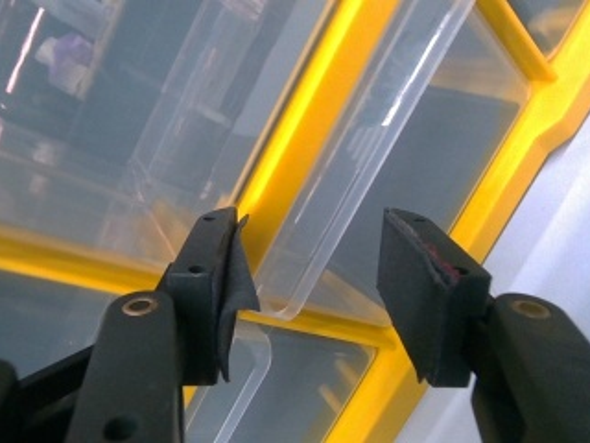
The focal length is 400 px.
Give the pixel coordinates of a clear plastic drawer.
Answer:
[360, 185]

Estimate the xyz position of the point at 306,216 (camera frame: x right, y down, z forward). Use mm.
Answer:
(3, -1, 117)

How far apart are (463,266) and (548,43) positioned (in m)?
0.126

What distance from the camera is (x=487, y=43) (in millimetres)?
138

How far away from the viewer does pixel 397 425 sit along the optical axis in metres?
0.180

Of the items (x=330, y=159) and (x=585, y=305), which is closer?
(x=330, y=159)

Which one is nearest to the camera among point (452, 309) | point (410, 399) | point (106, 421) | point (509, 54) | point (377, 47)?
point (106, 421)

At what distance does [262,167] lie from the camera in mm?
109

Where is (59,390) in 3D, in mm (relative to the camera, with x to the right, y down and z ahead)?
(-37, 27, 60)

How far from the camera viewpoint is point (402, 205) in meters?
0.151

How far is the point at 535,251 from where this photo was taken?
16.7 cm

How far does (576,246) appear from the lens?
0.516 ft

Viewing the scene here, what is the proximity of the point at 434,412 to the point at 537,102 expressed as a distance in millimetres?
134

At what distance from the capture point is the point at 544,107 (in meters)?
0.157

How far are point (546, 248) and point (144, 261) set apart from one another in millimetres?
152

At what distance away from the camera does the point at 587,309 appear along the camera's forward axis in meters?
0.149

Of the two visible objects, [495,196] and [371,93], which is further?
[495,196]

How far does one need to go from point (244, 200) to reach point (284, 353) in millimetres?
64
